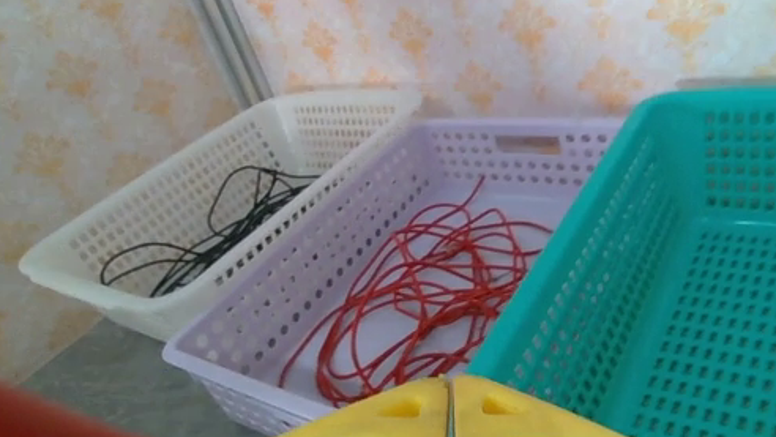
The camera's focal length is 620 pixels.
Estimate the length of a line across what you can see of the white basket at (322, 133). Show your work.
True size: about 35.5 cm
Edge pixels: (87, 300), (409, 91)
Size in pixels = sqrt((409 - 87)^2 + (300 - 91)^2) = 384 px
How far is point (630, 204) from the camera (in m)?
0.432
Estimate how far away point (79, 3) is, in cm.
67.1
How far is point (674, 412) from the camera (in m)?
0.364
